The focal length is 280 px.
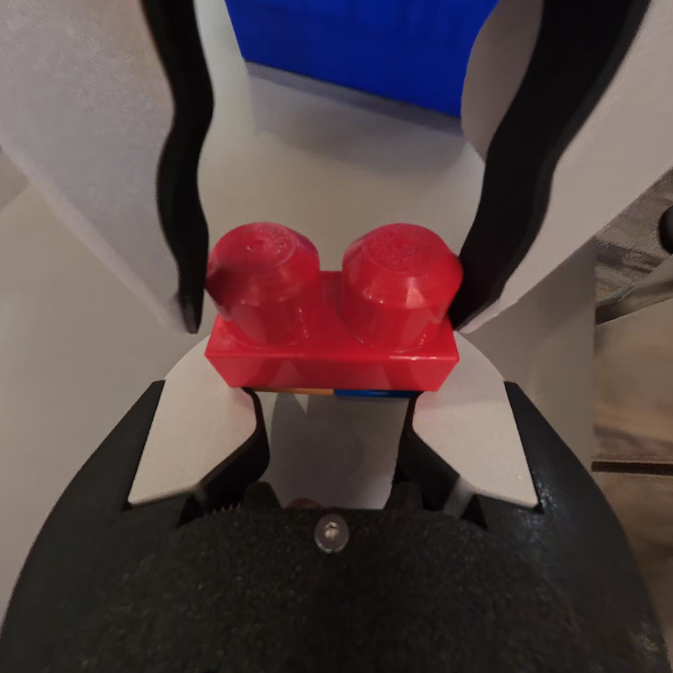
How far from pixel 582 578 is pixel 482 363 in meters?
0.06

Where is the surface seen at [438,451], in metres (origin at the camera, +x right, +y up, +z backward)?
(0.024, -0.027, -0.067)

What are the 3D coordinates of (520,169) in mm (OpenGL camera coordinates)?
(30, 27, -46)

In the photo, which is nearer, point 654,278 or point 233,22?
point 654,278

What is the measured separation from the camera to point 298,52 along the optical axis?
295 millimetres

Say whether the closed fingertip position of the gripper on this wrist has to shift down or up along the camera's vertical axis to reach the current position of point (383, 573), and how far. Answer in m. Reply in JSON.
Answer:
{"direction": "down", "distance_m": 0.047}

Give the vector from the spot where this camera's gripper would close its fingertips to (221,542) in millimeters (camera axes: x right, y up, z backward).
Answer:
(-18, -44, 96)

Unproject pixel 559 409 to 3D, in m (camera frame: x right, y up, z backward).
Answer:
(0.144, -0.047, -0.181)

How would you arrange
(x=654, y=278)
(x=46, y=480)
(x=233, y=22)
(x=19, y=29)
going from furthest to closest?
1. (x=233, y=22)
2. (x=654, y=278)
3. (x=46, y=480)
4. (x=19, y=29)

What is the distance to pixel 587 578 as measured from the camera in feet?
0.15

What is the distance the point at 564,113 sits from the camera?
3.8 cm

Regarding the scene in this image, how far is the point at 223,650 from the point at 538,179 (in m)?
0.08

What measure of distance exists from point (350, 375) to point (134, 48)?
2.62 inches

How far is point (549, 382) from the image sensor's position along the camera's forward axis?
188 mm

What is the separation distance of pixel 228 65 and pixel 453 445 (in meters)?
0.45

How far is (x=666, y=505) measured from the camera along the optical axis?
190mm

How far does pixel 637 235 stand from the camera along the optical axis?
1182 mm

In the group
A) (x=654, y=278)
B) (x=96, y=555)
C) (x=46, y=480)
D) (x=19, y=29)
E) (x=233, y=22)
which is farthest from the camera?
(x=233, y=22)

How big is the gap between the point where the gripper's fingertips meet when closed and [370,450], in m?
0.09

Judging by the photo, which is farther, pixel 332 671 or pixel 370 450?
pixel 370 450

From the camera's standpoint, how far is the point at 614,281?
3.582 feet

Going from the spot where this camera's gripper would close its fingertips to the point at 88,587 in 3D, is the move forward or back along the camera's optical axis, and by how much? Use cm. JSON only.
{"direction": "back", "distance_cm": 9.7}

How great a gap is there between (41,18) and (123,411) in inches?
7.86

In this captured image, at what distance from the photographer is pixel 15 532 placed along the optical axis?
5.94 inches

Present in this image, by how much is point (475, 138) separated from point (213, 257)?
0.245 feet

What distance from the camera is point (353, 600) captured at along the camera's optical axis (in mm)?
42

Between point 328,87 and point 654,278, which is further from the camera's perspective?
point 328,87
